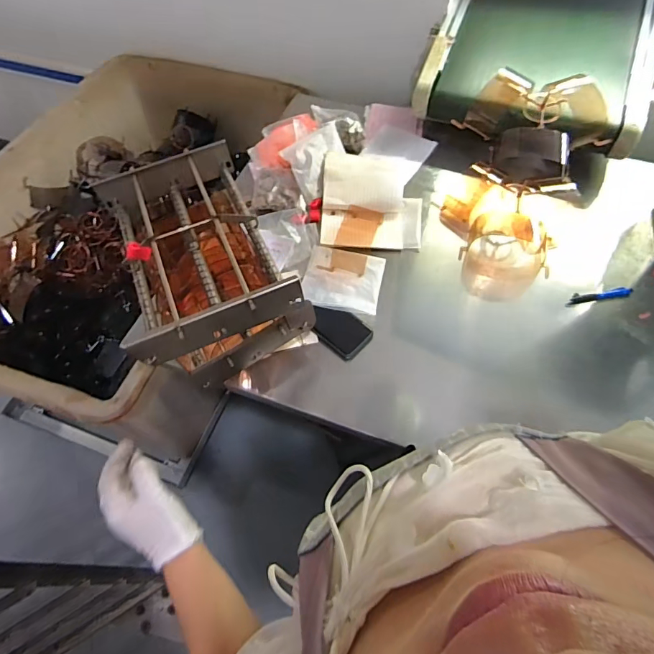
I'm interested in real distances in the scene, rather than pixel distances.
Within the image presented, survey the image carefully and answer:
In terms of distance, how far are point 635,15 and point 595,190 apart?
0.431 m

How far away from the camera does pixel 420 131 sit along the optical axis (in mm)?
1077

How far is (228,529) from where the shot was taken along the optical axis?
1.283 m

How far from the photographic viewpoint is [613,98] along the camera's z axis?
3.034ft

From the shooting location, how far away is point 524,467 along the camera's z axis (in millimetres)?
283

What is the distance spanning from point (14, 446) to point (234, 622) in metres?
1.636

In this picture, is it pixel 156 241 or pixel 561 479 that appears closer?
pixel 561 479

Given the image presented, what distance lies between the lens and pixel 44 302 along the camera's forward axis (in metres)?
1.190

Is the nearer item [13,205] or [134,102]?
[13,205]

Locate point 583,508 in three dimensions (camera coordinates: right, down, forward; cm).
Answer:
(14.8, 10.4, 24.0)

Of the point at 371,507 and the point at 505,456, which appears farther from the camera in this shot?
the point at 371,507

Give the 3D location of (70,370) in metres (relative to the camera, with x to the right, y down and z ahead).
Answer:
(-0.744, 0.126, 1.212)

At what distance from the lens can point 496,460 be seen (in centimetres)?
29.4

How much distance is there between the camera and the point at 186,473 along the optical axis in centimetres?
133.9

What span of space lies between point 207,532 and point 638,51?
1.693 m

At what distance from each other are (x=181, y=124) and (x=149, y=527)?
130.0cm

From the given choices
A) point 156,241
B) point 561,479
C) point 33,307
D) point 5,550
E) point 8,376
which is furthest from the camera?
point 5,550

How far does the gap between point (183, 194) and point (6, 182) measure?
2.908 ft

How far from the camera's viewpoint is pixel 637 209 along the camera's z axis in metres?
0.961

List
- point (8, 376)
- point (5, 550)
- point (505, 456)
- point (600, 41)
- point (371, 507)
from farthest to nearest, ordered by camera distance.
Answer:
point (5, 550), point (600, 41), point (8, 376), point (371, 507), point (505, 456)

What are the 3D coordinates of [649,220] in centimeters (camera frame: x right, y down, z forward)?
(72.4, -23.8, 93.7)

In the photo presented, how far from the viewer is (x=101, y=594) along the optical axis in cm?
90.6

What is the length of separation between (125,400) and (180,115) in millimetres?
1028
